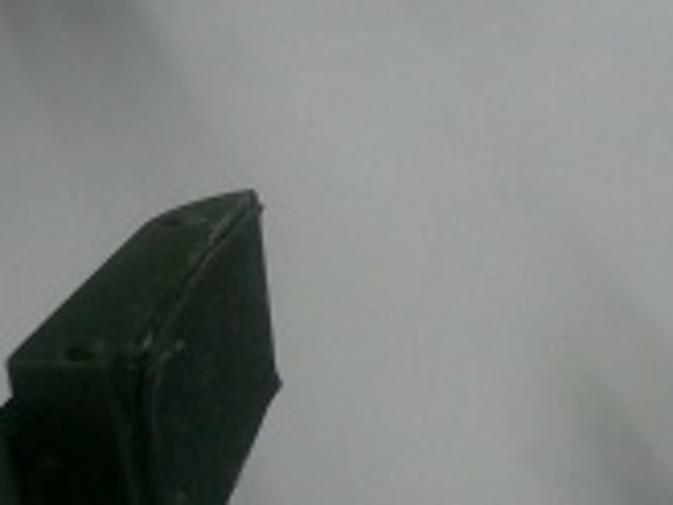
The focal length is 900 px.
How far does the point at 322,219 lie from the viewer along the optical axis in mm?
212

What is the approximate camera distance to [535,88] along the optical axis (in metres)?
0.215

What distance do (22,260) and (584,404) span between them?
0.463 ft

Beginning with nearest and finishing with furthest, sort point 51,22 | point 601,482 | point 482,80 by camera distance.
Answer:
1. point 601,482
2. point 482,80
3. point 51,22

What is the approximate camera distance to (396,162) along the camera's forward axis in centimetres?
21.5

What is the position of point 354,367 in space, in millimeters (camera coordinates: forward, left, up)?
(187, -5, -24)

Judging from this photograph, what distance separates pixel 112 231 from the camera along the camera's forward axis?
0.752 ft

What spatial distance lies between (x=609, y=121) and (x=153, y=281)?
149 mm

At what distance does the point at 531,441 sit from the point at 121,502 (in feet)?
0.357

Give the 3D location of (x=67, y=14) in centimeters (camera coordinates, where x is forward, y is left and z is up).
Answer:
(28.5, 7.7, 7.1)

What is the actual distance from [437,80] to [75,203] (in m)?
0.095

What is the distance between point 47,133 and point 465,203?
12.0 centimetres

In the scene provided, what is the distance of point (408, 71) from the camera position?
23.1cm

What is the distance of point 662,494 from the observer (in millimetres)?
152

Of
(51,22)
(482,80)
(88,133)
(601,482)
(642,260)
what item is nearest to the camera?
(601,482)

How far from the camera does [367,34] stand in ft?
0.798

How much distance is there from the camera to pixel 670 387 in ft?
0.532

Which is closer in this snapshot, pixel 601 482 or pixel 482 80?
pixel 601 482

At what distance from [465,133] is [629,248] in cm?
5.2

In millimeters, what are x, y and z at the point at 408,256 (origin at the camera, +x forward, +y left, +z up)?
(198, -17, -1)

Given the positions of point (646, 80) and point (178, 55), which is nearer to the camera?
point (646, 80)

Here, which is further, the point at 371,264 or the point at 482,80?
the point at 482,80

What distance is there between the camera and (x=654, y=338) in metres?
0.169
